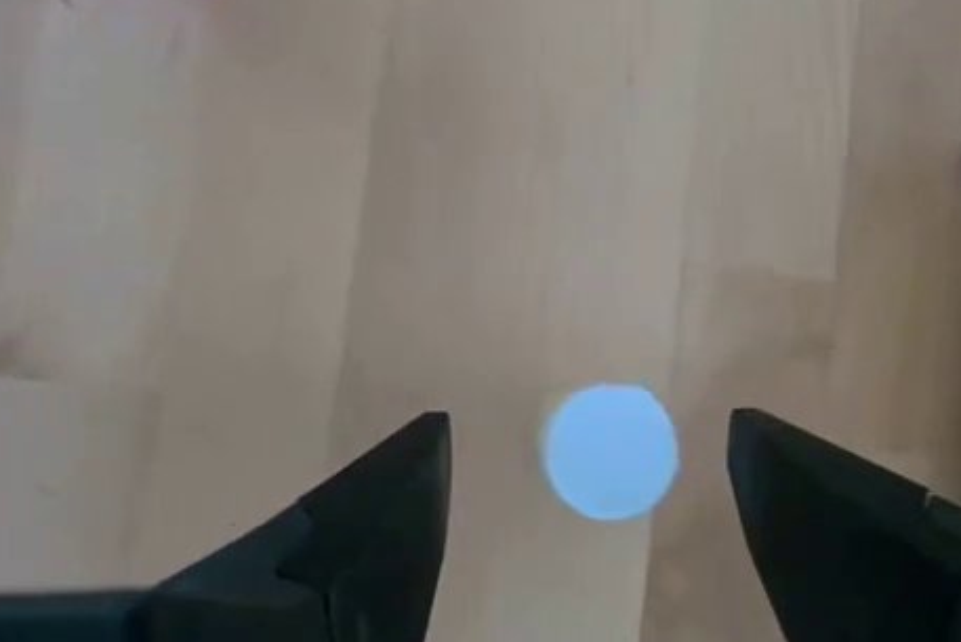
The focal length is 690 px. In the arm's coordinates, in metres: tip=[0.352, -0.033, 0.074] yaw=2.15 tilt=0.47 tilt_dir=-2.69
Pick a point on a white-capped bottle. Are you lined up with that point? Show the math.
White-capped bottle: pixel (610, 453)
Spot straight below the gripper: (581, 439)
Error right in the picture ~ 0.006 m
Error up in the picture ~ -0.003 m
Picture right, in the arm's axes = (cos(yaw), sin(yaw)) = (cos(2.15), sin(2.15)) = (-0.547, 0.837)
Picture up, in the arm's axes = (-sin(yaw), cos(yaw)) = (-0.837, -0.547)
Move = error right * picture right + error up * picture up = 0.006 * (-0.547, 0.837) + (-0.003) * (-0.837, -0.547) = (-0.001, 0.007) m
Target = tip + move = (0.352, -0.033) + (-0.001, 0.007) = (0.351, -0.026) m
Length of the move = sqrt((-0.001)**2 + 0.007**2) = 0.007 m
Lined up (within 0.02 m)? 0.007 < 0.02, so yes
